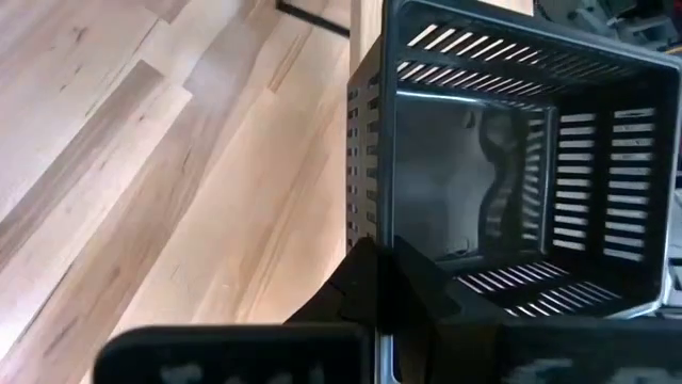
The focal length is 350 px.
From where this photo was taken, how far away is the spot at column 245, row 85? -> 0.305 m
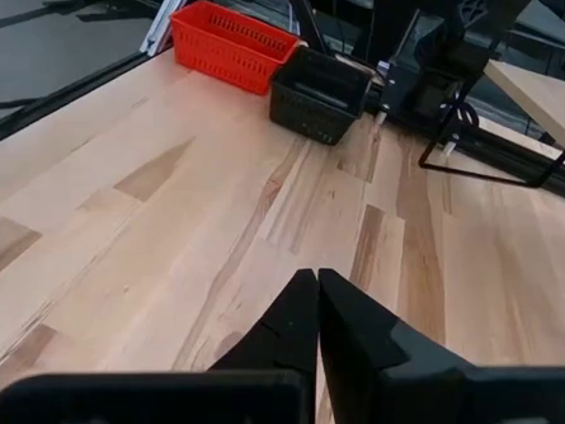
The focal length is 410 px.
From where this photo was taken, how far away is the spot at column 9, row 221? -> 0.289 m
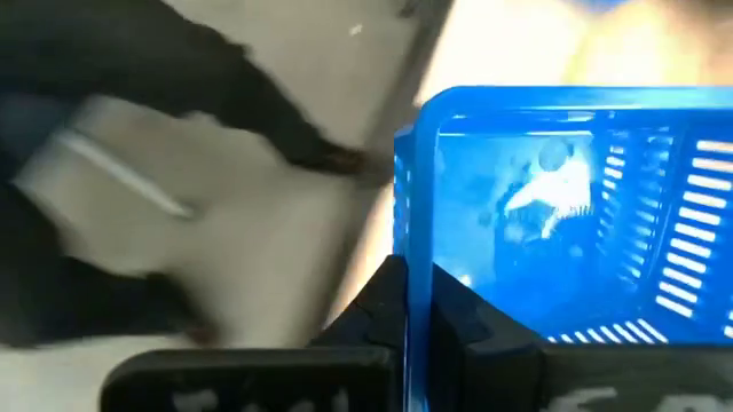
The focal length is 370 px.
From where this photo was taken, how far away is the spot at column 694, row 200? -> 0.172 m
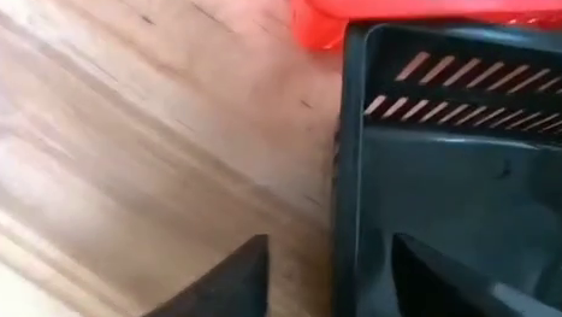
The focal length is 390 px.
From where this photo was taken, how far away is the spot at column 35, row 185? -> 0.121 m
